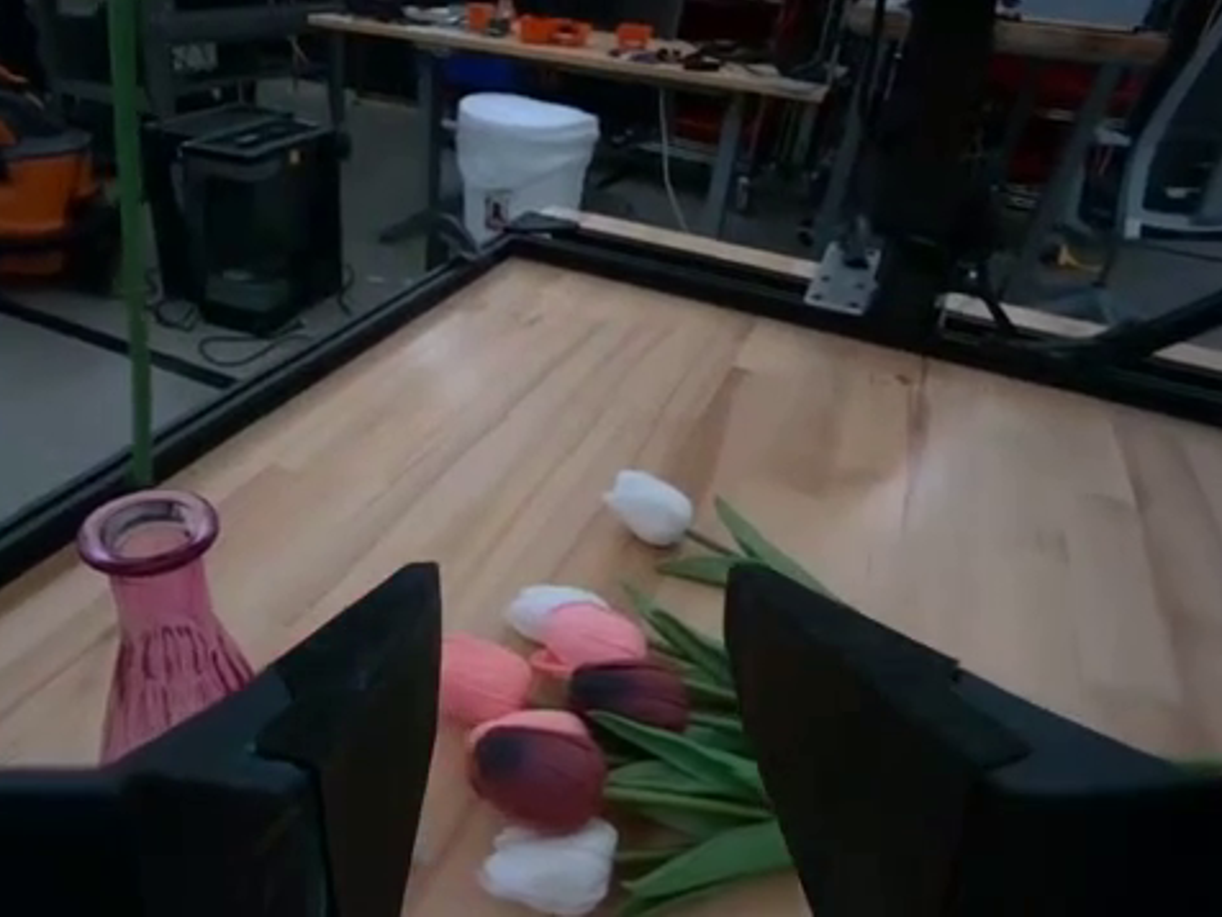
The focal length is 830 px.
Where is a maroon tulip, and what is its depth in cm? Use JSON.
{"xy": [627, 687], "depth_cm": 31.9}
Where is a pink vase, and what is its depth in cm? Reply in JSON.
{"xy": [147, 532], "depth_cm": 21.9}
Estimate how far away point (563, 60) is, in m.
2.677
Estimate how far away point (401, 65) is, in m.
4.025
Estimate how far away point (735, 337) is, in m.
0.703
